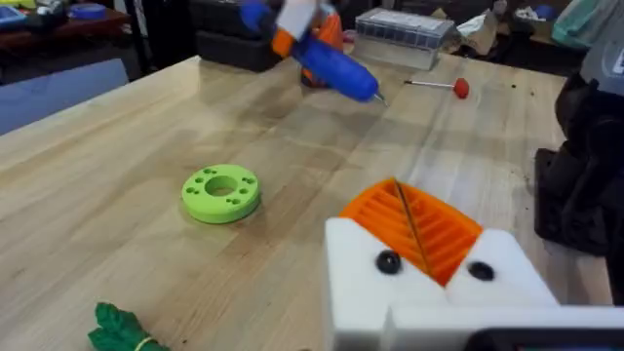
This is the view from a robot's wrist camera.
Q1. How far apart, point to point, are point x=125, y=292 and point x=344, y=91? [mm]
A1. 324 millimeters

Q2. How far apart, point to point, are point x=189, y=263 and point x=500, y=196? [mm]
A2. 382 millimeters

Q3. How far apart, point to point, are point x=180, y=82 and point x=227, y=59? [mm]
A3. 121 millimeters

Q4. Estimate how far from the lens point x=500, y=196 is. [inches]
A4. 17.9 inches

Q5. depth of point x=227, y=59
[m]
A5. 0.749 meters

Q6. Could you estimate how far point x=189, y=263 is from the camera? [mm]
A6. 348 millimeters

